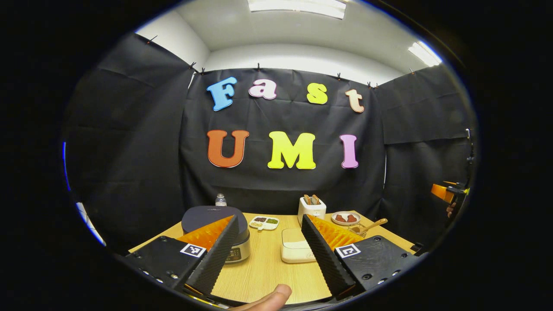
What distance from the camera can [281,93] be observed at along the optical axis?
99.6 centimetres

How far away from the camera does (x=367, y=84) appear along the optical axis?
3.243 ft

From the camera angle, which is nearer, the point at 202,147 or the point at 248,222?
the point at 248,222

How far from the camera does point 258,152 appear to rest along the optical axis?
94.9 cm

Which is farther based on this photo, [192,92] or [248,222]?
[192,92]

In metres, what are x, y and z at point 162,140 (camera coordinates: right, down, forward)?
(-0.806, -0.126, 0.733)

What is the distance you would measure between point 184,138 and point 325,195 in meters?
1.176

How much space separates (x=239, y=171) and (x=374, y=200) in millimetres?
1093

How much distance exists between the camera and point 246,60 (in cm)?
105.1

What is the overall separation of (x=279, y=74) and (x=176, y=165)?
1207 mm

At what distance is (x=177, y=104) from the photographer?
2.715 ft

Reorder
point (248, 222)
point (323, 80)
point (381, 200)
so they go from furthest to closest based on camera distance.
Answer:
point (323, 80) → point (381, 200) → point (248, 222)

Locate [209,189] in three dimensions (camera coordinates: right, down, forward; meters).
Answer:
(-0.484, 0.279, 0.896)

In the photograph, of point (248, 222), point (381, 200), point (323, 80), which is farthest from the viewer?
point (323, 80)

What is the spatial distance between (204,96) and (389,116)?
165.0 centimetres

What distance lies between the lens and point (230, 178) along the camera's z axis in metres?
0.920

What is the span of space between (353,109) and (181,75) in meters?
1.500

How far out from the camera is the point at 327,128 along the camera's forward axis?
3.153 feet

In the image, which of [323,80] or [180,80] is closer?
[180,80]

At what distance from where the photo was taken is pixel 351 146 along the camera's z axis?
923mm

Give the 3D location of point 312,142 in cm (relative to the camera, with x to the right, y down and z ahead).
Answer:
(26.3, -10.9, 95.9)

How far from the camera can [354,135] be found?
93.3 centimetres

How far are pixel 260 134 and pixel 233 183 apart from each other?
1.421ft
